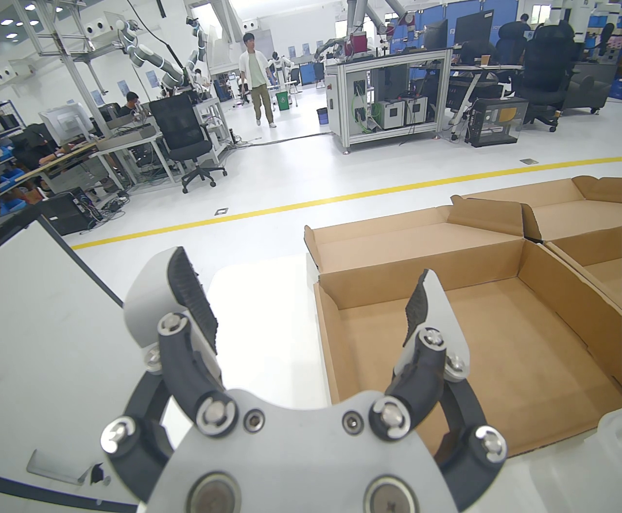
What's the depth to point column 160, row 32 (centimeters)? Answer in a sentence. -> The range from the camera to point column 160, row 32 is 356.4 cm.
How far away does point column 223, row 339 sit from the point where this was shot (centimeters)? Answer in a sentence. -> Along the camera's viewing axis, point column 223, row 339 is 37.1 cm out.
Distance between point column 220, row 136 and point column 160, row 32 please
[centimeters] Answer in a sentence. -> Point column 160, row 32 lies at a distance from point column 220, row 136 of about 211.7 cm.
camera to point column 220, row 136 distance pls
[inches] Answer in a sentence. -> The camera sees point column 220, row 136 at a depth of 144.6 in.
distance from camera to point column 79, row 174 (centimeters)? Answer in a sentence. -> In camera coordinates, point column 79, row 174 has a depth of 298.9 cm.
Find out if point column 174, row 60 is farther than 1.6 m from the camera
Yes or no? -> yes
